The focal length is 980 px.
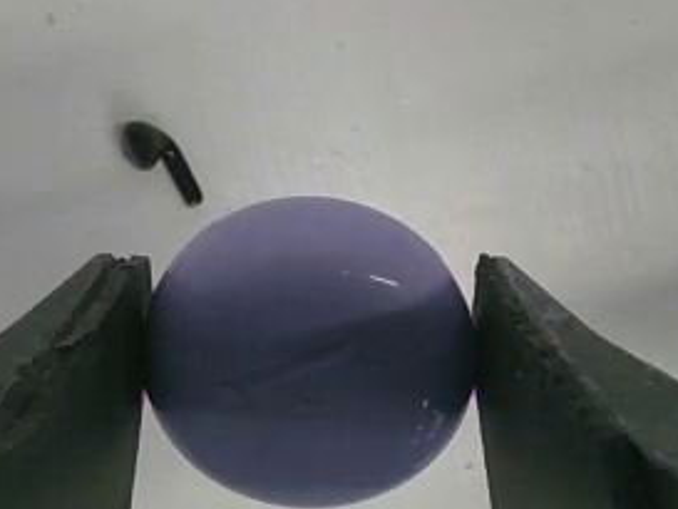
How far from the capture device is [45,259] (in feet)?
0.956

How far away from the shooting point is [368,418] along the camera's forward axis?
0.444 ft

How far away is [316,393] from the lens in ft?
0.437

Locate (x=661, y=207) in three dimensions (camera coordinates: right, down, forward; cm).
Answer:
(11.0, -1.7, 33.6)

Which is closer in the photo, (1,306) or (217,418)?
(217,418)

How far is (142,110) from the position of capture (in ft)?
0.973

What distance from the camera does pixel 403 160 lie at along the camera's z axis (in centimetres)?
31.5

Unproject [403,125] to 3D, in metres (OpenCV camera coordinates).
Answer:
(0.021, -0.042, 0.315)

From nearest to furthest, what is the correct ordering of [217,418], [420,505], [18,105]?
[217,418] → [18,105] → [420,505]

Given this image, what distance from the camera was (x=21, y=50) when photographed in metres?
0.288

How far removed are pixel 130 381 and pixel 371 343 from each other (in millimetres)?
33

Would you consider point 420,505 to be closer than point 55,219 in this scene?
No

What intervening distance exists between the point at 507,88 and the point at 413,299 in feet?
0.672

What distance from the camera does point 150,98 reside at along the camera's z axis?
297 mm

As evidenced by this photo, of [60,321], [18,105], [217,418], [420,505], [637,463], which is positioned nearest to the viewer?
[637,463]

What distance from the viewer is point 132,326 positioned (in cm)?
13.3

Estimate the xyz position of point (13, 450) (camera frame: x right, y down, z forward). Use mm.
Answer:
(-28, 17, 84)

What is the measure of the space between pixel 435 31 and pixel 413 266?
19.8 cm

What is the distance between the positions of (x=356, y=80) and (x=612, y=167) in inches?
3.67

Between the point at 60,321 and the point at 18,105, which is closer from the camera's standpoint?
the point at 60,321

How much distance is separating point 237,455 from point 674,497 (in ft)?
0.259

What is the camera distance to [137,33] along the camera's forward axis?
296 millimetres

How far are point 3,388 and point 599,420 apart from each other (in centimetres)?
5.5
